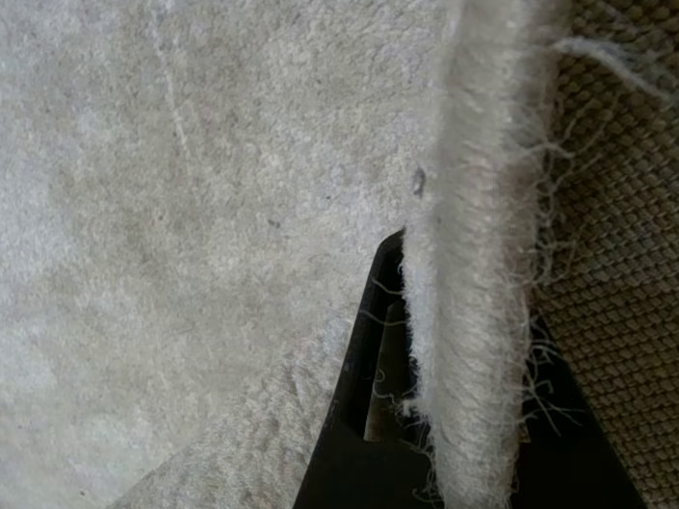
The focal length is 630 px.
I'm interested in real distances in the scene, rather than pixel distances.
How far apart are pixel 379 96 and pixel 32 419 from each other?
0.445m

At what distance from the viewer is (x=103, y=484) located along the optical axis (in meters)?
0.495

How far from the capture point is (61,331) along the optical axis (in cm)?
43.9

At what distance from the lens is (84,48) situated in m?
0.318

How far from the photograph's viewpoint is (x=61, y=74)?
1.104 feet

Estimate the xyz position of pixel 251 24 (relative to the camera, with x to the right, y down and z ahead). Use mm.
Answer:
(-34, -90, 252)

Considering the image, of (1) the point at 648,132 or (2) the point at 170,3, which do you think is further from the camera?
(2) the point at 170,3

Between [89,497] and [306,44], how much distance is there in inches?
17.39

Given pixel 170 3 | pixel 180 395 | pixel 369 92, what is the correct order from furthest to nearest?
pixel 180 395, pixel 170 3, pixel 369 92

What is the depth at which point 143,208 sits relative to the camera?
1.103 ft

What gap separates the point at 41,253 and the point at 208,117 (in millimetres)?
195

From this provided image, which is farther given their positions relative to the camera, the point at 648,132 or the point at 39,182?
the point at 39,182

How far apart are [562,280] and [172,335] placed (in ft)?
0.838

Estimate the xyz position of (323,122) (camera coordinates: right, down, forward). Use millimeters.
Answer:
(-6, -51, 249)

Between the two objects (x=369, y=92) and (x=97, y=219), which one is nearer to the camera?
(x=369, y=92)

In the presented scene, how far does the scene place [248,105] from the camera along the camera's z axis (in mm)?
269

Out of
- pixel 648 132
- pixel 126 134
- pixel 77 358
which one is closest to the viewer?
pixel 648 132

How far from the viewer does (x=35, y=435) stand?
0.536m

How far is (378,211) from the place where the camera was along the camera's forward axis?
24.7cm

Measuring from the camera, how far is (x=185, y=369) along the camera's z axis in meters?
0.368

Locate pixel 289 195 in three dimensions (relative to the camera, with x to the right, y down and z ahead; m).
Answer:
(-0.021, -0.025, 0.272)

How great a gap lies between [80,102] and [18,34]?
5.2cm

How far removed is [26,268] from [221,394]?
17.7 cm
